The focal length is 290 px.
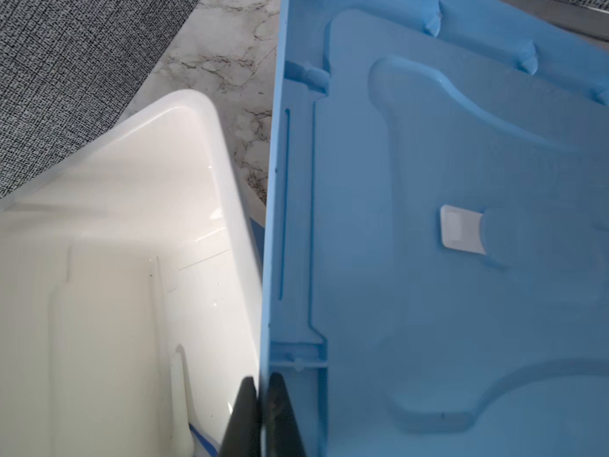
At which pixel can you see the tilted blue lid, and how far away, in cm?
(484, 293), 13.8 cm

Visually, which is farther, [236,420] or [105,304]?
[105,304]

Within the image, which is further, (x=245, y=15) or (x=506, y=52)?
(x=245, y=15)

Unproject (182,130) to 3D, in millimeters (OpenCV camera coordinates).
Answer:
(-88, -65, 195)

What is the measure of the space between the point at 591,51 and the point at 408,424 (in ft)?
0.61

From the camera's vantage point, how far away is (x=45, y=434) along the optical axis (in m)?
0.20

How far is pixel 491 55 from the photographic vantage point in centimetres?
16.0

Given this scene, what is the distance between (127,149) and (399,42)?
0.593 feet

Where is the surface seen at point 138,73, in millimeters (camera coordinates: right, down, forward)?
(-305, -266, 489)

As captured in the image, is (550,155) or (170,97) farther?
(170,97)

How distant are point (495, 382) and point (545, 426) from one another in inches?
1.08

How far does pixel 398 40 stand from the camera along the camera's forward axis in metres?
0.14

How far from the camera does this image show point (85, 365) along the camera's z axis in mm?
247

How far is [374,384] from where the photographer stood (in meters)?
0.12

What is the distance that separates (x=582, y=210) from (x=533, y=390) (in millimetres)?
82

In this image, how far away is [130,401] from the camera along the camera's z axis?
283 mm

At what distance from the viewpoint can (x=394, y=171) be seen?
133mm

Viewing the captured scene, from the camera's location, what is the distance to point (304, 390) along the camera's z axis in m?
0.10
